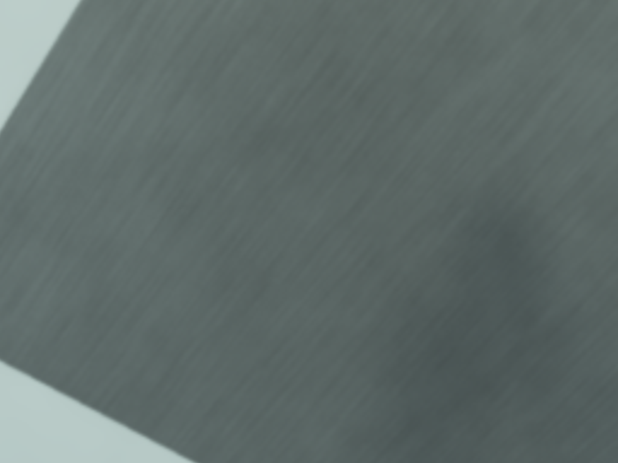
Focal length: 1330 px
Of pixel (x=218, y=59) and pixel (x=247, y=456), the shallower in depth is pixel (x=218, y=59).
Ranking pixel (x=392, y=78) and pixel (x=261, y=372) by depth, the farther comes out as pixel (x=261, y=372).
Pixel (x=32, y=341) lies at roughly 25.8 cm from the camera.
The estimated depth of pixel (x=71, y=143) from the camera is 23.4 cm.
